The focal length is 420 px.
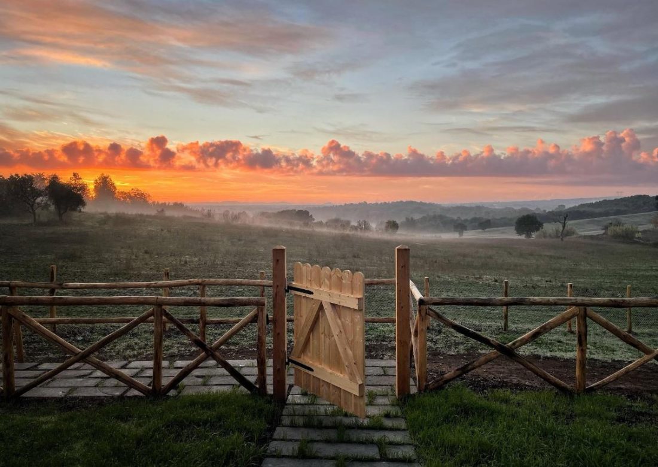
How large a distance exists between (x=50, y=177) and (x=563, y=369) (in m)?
49.7

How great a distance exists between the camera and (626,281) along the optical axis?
2708 cm

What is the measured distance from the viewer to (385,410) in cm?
580

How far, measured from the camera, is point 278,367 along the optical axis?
615 centimetres

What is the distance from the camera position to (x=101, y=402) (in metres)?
6.17

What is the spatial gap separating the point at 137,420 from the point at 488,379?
558cm

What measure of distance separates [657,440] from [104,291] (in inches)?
698

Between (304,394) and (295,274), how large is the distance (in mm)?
1804

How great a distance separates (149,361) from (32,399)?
1942 mm

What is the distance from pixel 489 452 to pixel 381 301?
1239 centimetres

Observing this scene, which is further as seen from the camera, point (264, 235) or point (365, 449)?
point (264, 235)

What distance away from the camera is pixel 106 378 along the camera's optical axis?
7121 mm

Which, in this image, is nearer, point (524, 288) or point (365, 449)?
point (365, 449)

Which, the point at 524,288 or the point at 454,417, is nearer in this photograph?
the point at 454,417

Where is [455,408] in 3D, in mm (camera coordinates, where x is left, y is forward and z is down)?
(-1722, 5781, 2381)

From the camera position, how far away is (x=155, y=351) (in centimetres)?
632

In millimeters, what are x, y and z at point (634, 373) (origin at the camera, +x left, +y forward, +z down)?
(-5768, 8008, 2633)

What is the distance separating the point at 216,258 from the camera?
27.9 m

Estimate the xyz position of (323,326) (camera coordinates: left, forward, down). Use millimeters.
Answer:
(72, 6008, 1316)

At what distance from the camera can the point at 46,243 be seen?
30.5m

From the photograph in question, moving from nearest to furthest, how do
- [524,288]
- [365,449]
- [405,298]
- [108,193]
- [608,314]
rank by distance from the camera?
[365,449]
[405,298]
[608,314]
[524,288]
[108,193]

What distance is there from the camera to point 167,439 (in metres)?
4.84

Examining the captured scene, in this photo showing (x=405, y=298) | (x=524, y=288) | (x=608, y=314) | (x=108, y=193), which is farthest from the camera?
(x=108, y=193)
